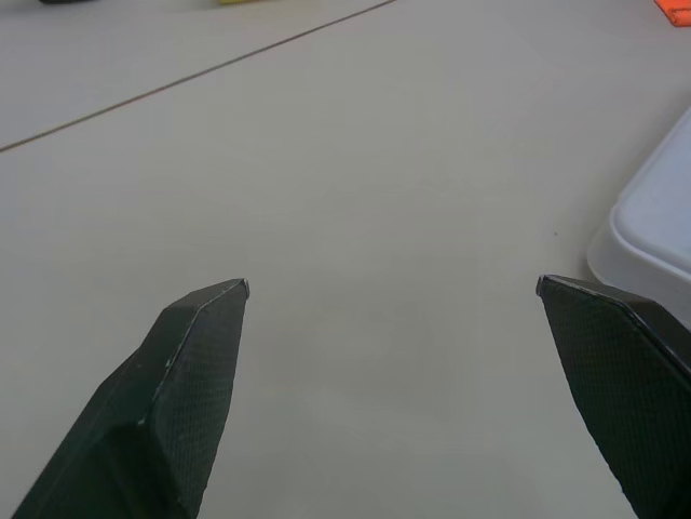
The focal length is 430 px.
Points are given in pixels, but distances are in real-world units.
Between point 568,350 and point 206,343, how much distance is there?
0.073 m

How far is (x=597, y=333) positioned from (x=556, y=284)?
1.9cm

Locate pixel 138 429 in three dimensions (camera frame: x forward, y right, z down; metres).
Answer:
(0.055, -0.027, 0.022)

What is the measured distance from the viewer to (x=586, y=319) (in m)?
0.081

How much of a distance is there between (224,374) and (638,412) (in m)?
0.072

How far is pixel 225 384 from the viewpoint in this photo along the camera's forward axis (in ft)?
0.270

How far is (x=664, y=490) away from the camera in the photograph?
2.41 inches

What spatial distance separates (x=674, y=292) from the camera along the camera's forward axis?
145 mm

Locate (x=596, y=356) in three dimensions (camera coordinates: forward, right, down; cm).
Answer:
(7.8, 4.7, 1.8)

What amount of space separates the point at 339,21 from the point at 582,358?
34.2cm

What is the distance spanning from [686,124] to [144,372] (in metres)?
0.251

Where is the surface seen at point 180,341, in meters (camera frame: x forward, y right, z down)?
(0.066, -0.026, 0.012)

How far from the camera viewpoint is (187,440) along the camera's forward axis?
0.209ft

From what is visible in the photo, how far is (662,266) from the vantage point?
0.144 meters

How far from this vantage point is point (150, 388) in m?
0.059

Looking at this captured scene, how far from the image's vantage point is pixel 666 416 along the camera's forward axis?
0.061m

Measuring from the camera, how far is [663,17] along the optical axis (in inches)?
12.53
